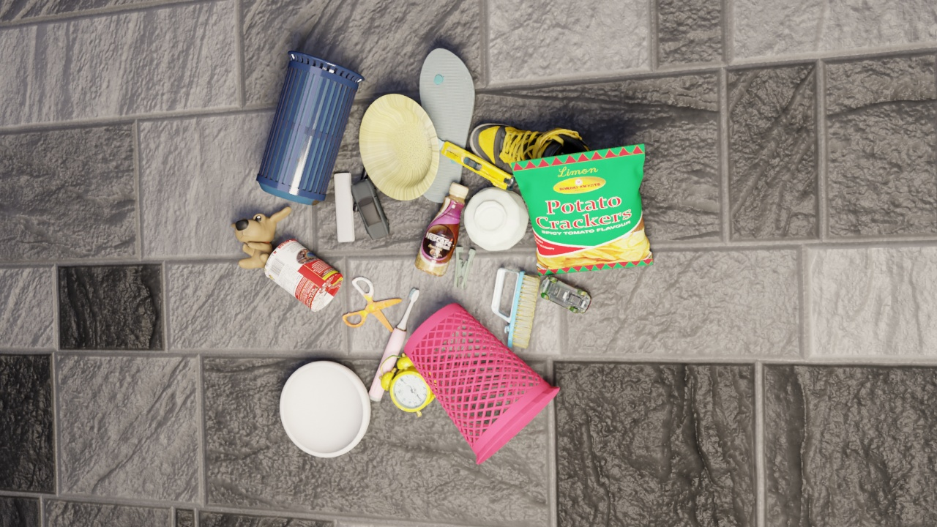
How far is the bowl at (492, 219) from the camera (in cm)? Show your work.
Endpoints: (463, 218), (529, 218)
Actual size ≈ 11.5 cm
Size in pixels = 529 − 463 = 66 px
Focal length ≈ 670 px
Depth = focal length × actual size / size in pixels = 670 × 11.5 / 66 = 116.7 cm
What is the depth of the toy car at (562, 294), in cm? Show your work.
Endpoints: (540, 283), (589, 306)
Actual size ≈ 9.3 cm
Size in pixels = √((589 − 540)² + (306 − 283)²) = 54 px
Depth = focal length × actual size / size in pixels = 670 × 9.3 / 54 = 115.4 cm
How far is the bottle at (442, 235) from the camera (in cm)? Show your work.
Endpoints: (459, 183), (429, 273)
Actual size ≈ 16.9 cm
Size in pixels = √((459 − 429)² + (273 − 183)²) = 95 px
Depth = focal length × actual size / size in pixels = 670 × 16.9 / 95 = 119.2 cm
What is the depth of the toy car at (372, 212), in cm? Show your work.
Endpoints: (358, 180), (380, 238)
Actual size ≈ 11.4 cm
Size in pixels = √((380 − 358)² + (238 − 180)²) = 62 px
Depth = focal length × actual size / size in pixels = 670 × 11.4 / 62 = 123.2 cm
